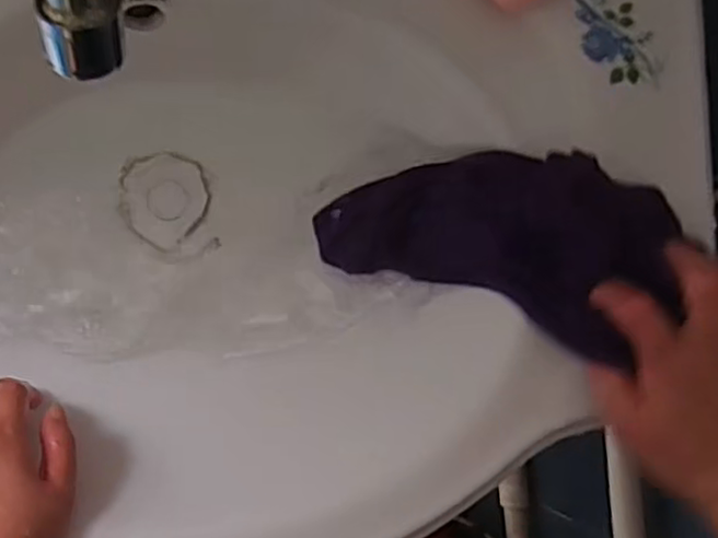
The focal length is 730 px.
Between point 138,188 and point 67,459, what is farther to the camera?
point 138,188

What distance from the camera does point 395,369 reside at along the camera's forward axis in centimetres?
45.1

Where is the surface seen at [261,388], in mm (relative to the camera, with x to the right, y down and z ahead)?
(-64, 77, 455)

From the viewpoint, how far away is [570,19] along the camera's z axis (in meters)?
0.434

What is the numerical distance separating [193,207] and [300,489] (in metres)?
0.195

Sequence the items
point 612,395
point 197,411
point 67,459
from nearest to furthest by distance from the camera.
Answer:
point 67,459 → point 612,395 → point 197,411

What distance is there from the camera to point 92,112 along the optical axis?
17.35 inches

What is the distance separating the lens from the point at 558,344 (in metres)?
0.416

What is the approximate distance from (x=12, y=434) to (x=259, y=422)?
6.15 inches

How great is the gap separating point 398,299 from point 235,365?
0.365ft

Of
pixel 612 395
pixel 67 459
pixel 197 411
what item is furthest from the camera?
pixel 197 411

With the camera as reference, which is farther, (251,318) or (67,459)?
(251,318)

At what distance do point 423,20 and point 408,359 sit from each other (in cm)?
19.3

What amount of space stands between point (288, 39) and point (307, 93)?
0.110 ft

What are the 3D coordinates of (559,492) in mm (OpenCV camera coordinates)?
(225, 264, 891)

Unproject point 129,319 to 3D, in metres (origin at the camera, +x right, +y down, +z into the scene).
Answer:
(-0.152, 0.034, 0.460)

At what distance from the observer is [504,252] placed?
1.381 feet

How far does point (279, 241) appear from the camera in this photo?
0.480 m

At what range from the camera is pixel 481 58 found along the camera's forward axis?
0.430 m

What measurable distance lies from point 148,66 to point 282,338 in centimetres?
18.9

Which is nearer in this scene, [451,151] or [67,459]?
[67,459]

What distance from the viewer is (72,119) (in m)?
0.437

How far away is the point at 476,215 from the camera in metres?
0.424
